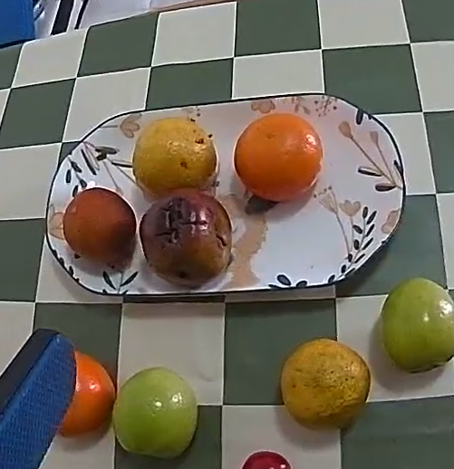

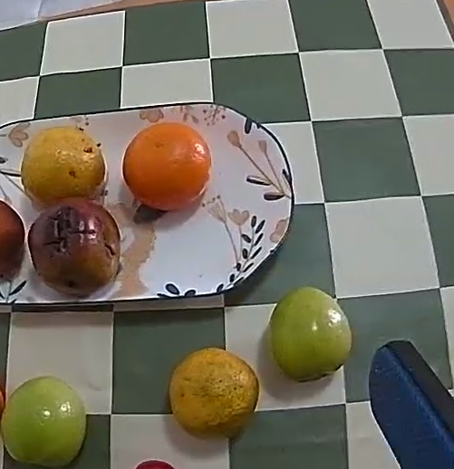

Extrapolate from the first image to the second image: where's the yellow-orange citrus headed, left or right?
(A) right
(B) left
B
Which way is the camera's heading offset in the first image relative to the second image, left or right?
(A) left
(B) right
A
